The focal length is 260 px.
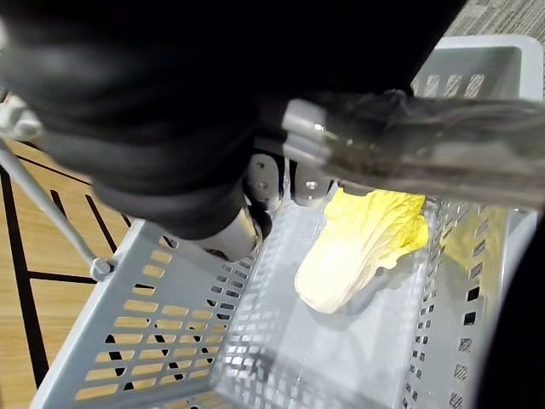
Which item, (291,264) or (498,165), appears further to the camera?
(291,264)

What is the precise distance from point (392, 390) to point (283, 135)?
0.949 ft

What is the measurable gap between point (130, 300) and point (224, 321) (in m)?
0.135

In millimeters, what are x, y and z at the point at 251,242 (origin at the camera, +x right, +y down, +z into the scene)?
(-6, 11, 106)

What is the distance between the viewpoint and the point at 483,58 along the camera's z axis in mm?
167

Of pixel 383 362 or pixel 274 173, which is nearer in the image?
pixel 274 173

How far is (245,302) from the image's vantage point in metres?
0.332

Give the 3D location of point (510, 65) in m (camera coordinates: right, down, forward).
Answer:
(0.150, -0.092, 0.154)

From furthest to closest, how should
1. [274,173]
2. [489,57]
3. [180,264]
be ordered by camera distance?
[180,264] > [489,57] > [274,173]

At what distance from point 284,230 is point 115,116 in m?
0.321

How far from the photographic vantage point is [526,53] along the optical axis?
0.137m

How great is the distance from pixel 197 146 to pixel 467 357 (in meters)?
0.156

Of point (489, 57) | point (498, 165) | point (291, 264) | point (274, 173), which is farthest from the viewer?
point (291, 264)

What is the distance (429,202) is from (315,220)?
0.135 metres

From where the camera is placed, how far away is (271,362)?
11.76 inches

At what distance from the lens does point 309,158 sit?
0.066 metres

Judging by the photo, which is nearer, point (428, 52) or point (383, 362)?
point (428, 52)

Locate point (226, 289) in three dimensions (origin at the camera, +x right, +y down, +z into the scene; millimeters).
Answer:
(-47, 89, 305)

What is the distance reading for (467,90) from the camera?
0.186 m

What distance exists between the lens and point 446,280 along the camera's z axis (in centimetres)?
17.6

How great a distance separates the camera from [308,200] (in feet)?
0.349

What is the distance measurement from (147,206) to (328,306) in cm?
24.0

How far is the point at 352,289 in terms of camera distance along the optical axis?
257mm
